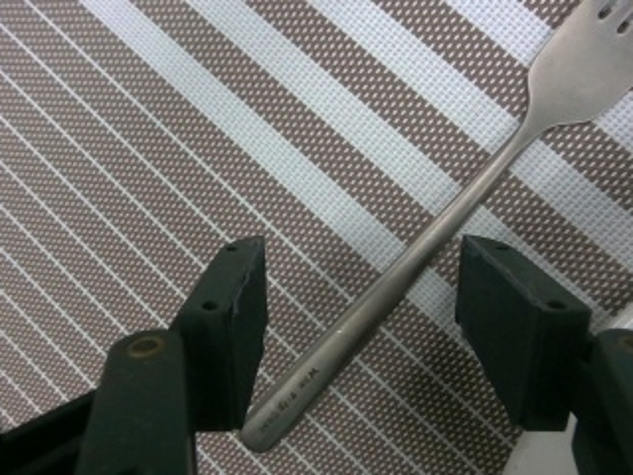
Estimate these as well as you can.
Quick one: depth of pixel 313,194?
14 centimeters
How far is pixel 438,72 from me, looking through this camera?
12 centimeters
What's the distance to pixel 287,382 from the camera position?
14 centimeters
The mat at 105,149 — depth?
15 centimeters
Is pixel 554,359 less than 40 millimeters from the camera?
no
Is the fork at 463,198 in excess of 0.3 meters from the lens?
no
